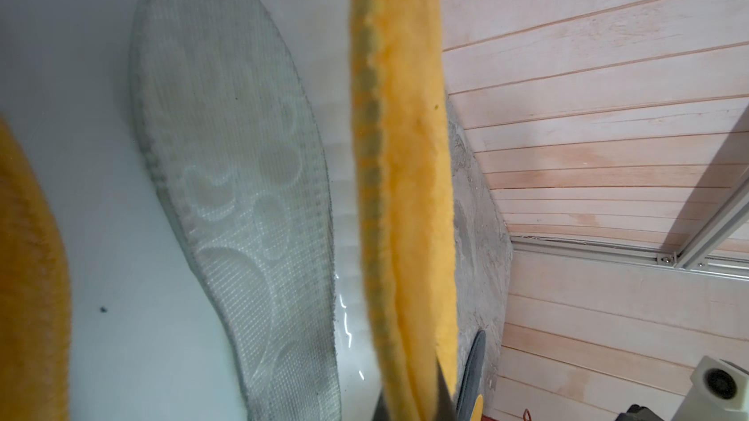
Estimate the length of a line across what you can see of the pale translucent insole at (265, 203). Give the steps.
Physical size ~ 8.4 cm
Endpoints: (177, 236), (328, 181)
Size in the image = sqrt((328 - 177)**2 + (236 - 181)**2) = 161 px
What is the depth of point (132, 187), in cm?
11.0
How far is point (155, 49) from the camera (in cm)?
11.3
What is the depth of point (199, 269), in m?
0.130
